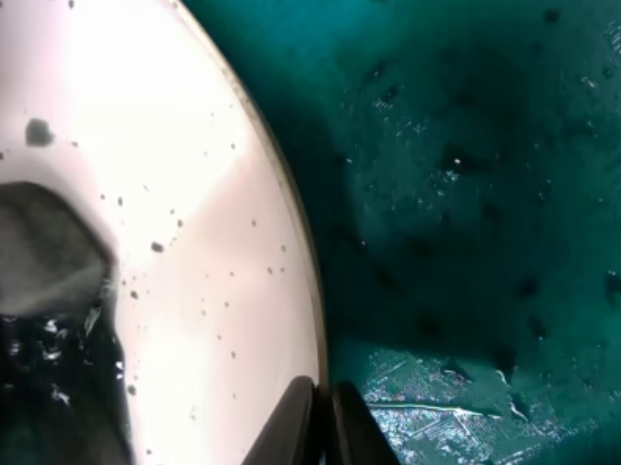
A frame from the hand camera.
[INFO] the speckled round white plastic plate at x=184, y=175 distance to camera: 11.4 cm
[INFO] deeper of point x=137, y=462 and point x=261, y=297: Point x=137, y=462
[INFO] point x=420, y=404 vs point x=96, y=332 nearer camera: Point x=420, y=404
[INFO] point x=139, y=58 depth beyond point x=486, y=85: 2.1 cm
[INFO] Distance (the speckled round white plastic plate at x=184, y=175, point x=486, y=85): 6.5 cm
